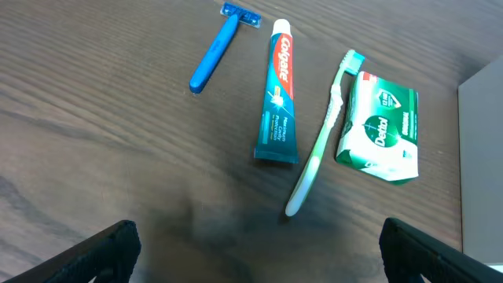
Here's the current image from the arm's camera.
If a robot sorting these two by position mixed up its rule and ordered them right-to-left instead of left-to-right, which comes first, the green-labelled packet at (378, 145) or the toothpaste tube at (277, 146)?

the green-labelled packet

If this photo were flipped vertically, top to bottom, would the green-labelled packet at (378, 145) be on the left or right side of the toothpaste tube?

right

